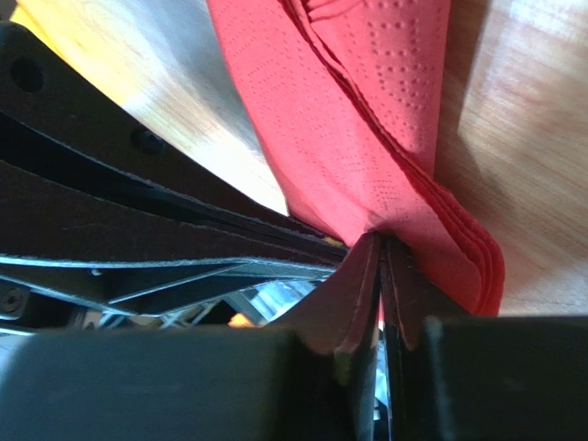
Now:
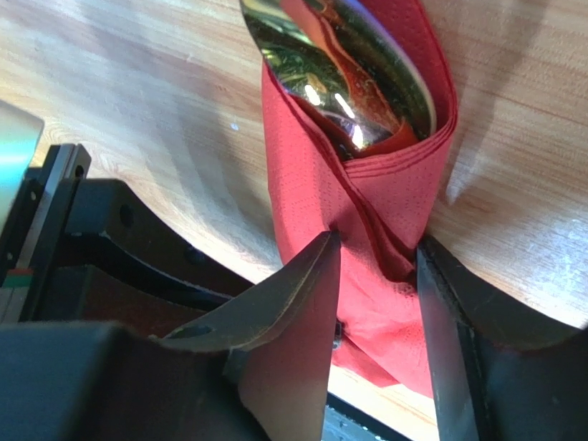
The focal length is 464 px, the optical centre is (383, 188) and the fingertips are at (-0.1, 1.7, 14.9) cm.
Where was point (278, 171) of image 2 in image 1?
[220, 17]
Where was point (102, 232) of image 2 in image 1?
out of view
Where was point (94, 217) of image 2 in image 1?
out of view
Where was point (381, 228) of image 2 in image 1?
[366, 113]
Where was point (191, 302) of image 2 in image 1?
[136, 201]
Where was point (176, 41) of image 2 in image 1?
out of view
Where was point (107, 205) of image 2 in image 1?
out of view
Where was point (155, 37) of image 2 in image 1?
out of view
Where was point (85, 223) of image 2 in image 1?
out of view
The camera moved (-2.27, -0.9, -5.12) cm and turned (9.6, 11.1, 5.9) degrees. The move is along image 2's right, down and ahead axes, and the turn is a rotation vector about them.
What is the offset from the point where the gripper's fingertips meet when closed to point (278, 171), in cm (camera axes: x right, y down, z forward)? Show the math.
In image 1: (220, 17)
Lens distortion: small
With the camera's turn undone = (220, 17) rotated by (-9.6, -11.1, -5.9) degrees = (106, 112)
Parallax in x = 106 - 278 = -172 px
Pixels from centre = 106 - 383 = -277 px
Depth = (focal length * move right - pixels from centre * move ahead) / parallax = (464 * (-2.27) - (-277) * (-5.12)) / (-172) = (-1053.28 - 1418.24) / (-172) = -2471.52 / (-172) = 14.4 cm
Right of the camera = (x - centre x) * depth / focal length = (278 - 383) * 14.4 / 464 = -3.3 cm
Down from the camera = (y - centre y) * depth / focal length = (171 - 188) * 14.4 / 464 = -0.5 cm
Offset = (right, down, depth) - fingertips = (-3.3, -0.5, 14.4) - (-0.1, 1.7, 14.9) = (-3.2, -2.2, -0.5) cm
Between the fingers? no
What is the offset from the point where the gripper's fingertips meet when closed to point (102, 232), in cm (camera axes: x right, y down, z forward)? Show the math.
In image 1: out of view, so can't triangulate
Depth: about 13.1 cm
Right of the camera = (x - centre x) * depth / focal length = (102 - 383) * 13.1 / 464 = -7.9 cm
Down from the camera = (y - centre y) * depth / focal length = (232 - 188) * 13.1 / 464 = 1.2 cm
Offset = (right, down, depth) - fingertips = (-7.9, 1.2, 13.1) - (-0.1, 1.7, 14.9) = (-7.8, -0.5, -1.8) cm
Between the fingers? no
